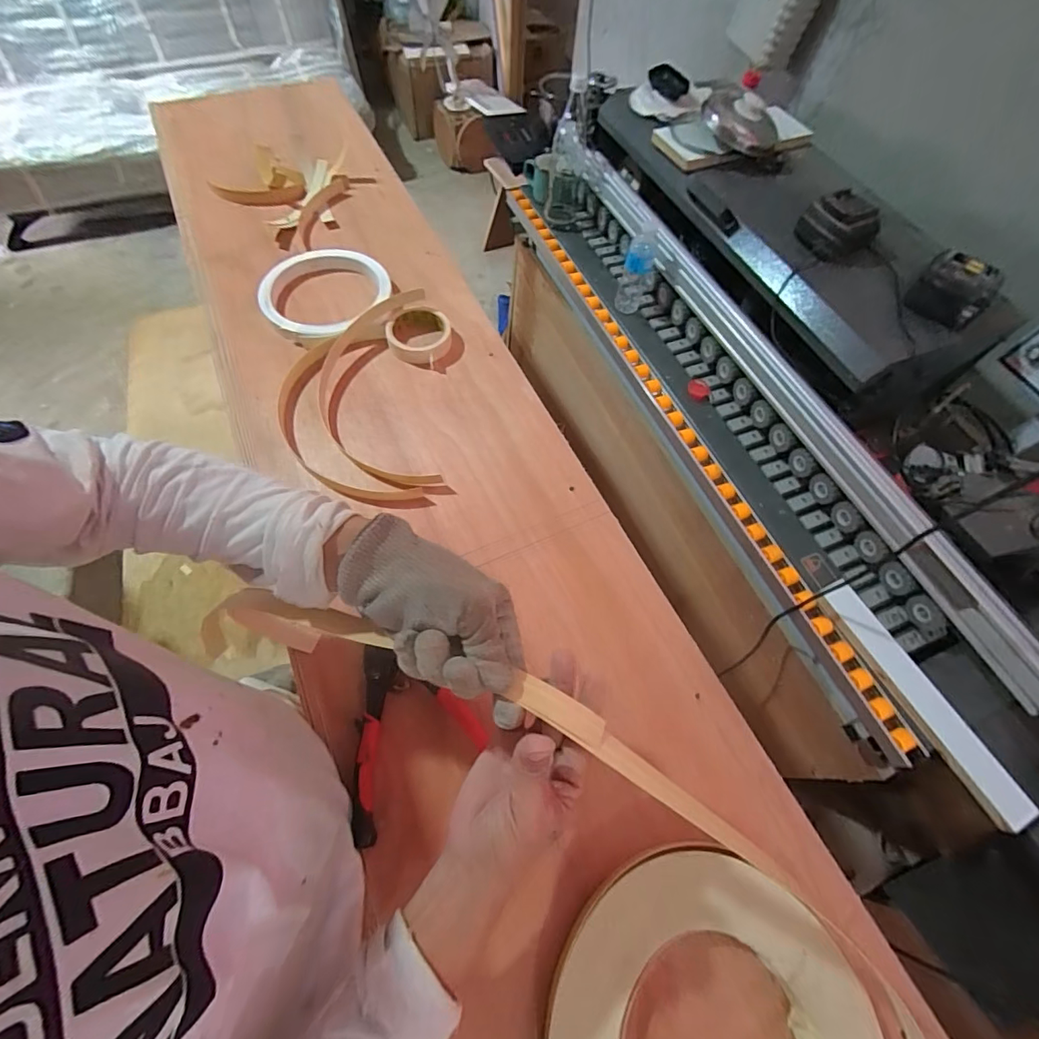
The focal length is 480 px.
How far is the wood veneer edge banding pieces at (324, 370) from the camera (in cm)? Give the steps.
Edges: (407, 290), (407, 507)
Real span ≈ 29.3 cm
Apparent span = 507 − 290 = 217 px
Distance = focal length × real span / apparent span = 480 × 29.3 / 217 = 64.8 cm
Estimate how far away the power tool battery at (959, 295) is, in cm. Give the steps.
Edges: (920, 272), (987, 307)
Real span ≈ 12.3 cm
Apparent span = √((987 − 920)² + (307 − 272)²) = 76 px
Distance = focal length × real span / apparent span = 480 × 12.3 / 76 = 77.7 cm
